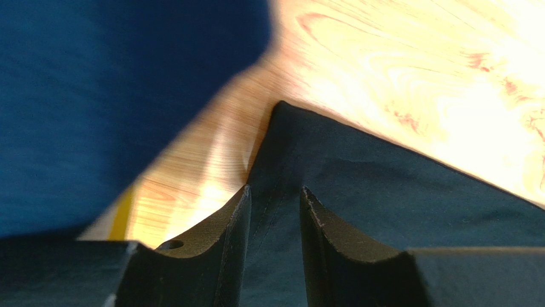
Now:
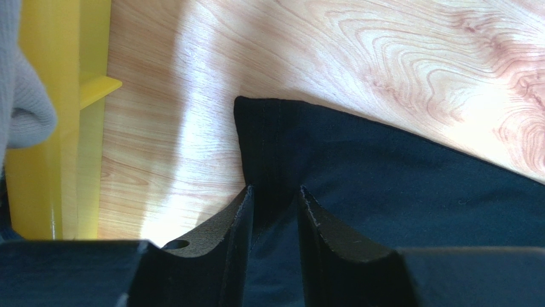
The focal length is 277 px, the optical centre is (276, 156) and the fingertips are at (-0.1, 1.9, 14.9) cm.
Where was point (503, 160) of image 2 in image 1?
[505, 184]
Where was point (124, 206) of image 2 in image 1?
[149, 219]
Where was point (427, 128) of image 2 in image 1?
[441, 154]
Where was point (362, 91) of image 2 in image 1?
[384, 120]
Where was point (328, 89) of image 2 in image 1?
[355, 117]
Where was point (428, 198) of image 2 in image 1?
[436, 216]
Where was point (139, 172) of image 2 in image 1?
[167, 189]
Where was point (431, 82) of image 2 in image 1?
[447, 114]
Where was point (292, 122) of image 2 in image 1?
[324, 138]
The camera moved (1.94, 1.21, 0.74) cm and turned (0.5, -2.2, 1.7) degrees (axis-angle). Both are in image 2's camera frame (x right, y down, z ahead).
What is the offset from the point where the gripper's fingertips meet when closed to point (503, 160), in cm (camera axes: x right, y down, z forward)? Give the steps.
In image 1: (505, 184)
Lens distortion: small
With the camera's turn undone = (505, 184) rotated by (-0.5, 2.2, -1.7) degrees = (525, 180)
Disparity in x = 525 - 503 = 22 px
Pixels from centre = 525 - 276 = 249 px
Depth = (focal length × move right - pixels from centre × move ahead) / disparity = (277 × 1.94 - 249 × 0.74) / 22 = (537.38 - 184.26) / 22 = 353.12 / 22 = 16.1 cm
Right of the camera ≈ 13.4 cm
Down from the camera ≈ 0.2 cm
Offset = (right, down, depth) - fingertips = (13.4, 0.2, 16.1) - (-0.1, 1.9, 14.9) = (13.5, -1.7, 1.2) cm
Between the fingers? no
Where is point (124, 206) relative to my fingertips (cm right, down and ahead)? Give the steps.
In image 1: (149, 219)
Lens distortion: small
With the camera's turn undone = (149, 219) rotated by (-0.5, 2.2, -1.7) degrees = (163, 224)
Disparity in x = 163 - 124 = 39 px
Pixels from centre = 163 - 276 = -113 px
Depth = (focal length × move right - pixels from centre × move ahead) / disparity = (277 × 1.94 - (-113) × 0.74) / 39 = (537.38 - (-83.62)) / 39 = 621 / 39 = 15.9 cm
Right of the camera = (x - centre x) × depth / focal length = (124 - 276) × 15.9 / 277 = -8.7 cm
Down from the camera = (y - centre y) × depth / focal length = (206 - 156) × 15.9 / 277 = 2.9 cm
Offset = (right, down, depth) - fingertips = (-8.7, 2.9, 15.9) - (-0.1, 1.9, 14.9) = (-8.6, 1.0, 1.0) cm
Between the fingers? no
